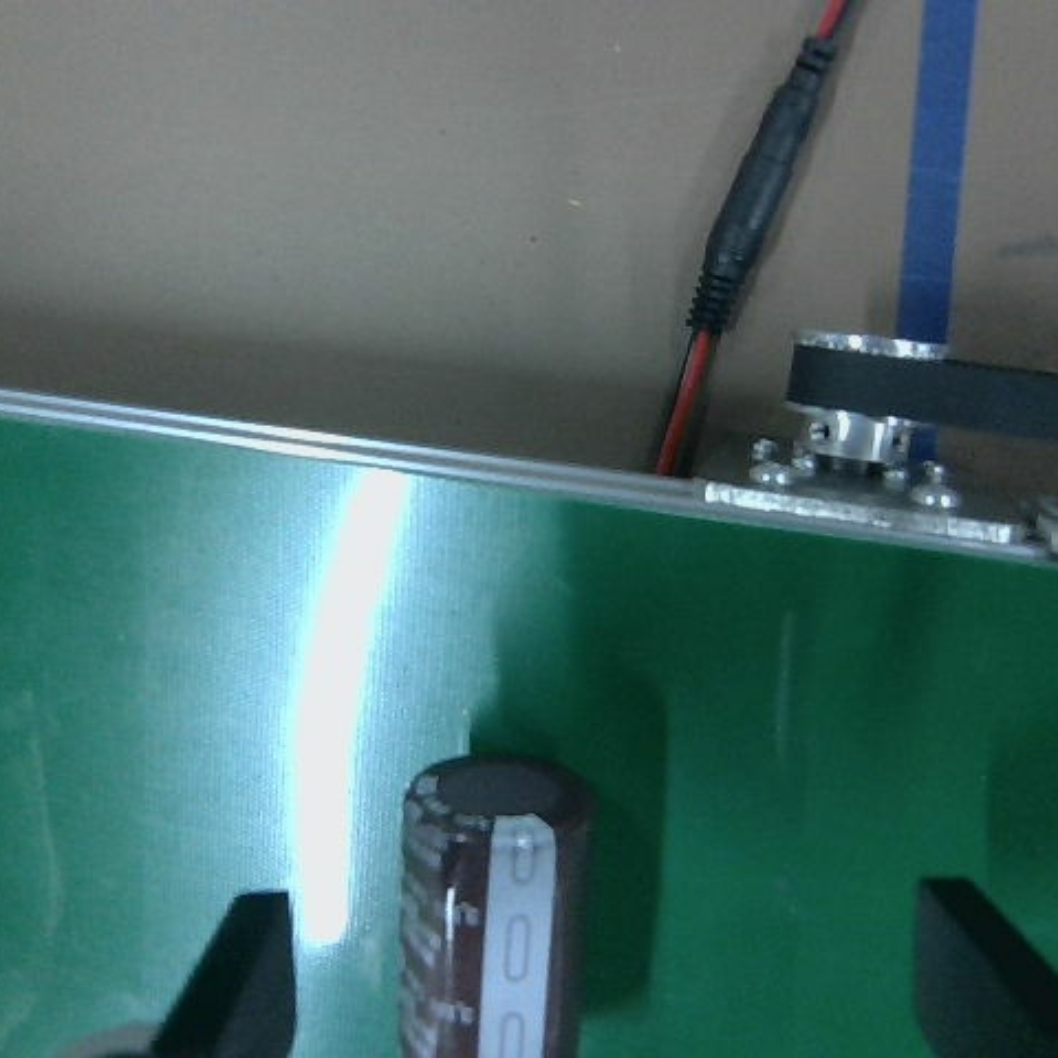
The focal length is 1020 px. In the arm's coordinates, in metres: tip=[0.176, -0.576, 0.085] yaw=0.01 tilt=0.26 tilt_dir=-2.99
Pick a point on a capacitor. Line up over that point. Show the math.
Capacitor: pixel (494, 825)
Spot straight below the gripper: (598, 905)
Gap right in the image: about -0.013 m
Gap up in the image: about 0.017 m
Image right, in the arm's axes = (cos(yaw), sin(yaw)) = (cos(0.01), sin(0.01)) = (1.000, 0.010)
Image up, in the arm's axes = (-sin(yaw), cos(yaw)) = (-0.010, 1.000)
Move = gap right * image right + gap up * image up = -0.013 * (1.000, 0.010) + 0.017 * (-0.010, 1.000) = (-0.013, 0.017) m
Goal = tip + move = (0.176, -0.576) + (-0.013, 0.017) = (0.163, -0.559) m
Distance to move = sqrt((-0.013)^2 + 0.017^2) = 0.021 m
Lined up to begin with (within 0.02 m)? 0.021 >= 0.02, so no
